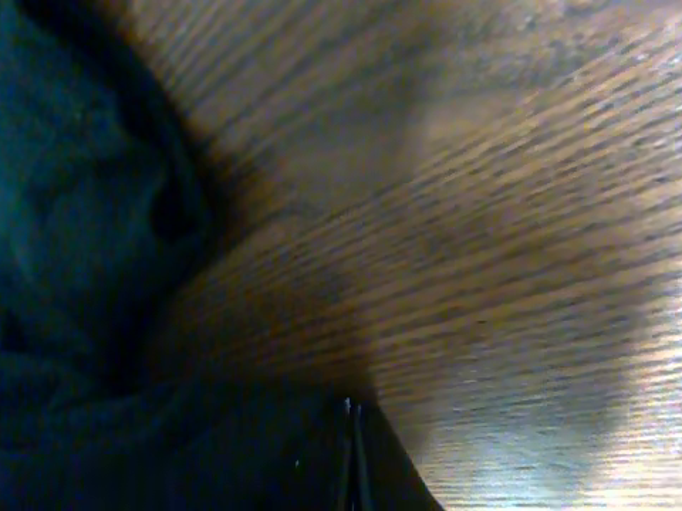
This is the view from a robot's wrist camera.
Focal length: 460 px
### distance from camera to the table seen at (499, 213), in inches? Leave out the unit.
2.6

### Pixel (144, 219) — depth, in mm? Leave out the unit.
100

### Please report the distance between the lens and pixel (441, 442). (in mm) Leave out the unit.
89

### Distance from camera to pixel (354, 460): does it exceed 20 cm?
Nope.

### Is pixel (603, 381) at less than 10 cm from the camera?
Yep.

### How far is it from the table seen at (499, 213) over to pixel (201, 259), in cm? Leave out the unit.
6.7

